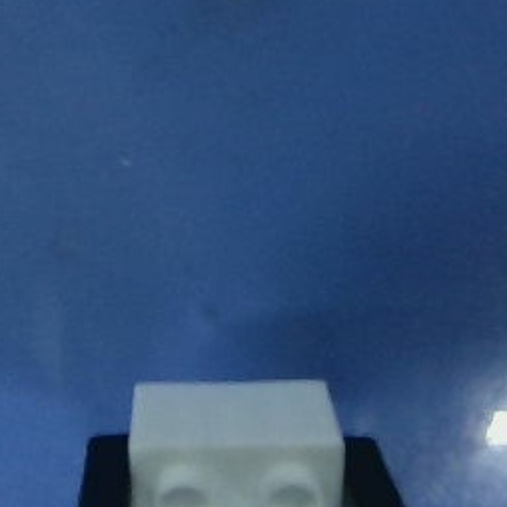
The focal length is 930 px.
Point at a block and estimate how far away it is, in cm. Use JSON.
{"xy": [236, 464], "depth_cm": 13.7}
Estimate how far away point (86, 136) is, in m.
0.17
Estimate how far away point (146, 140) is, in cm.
16.8
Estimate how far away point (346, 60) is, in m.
0.16
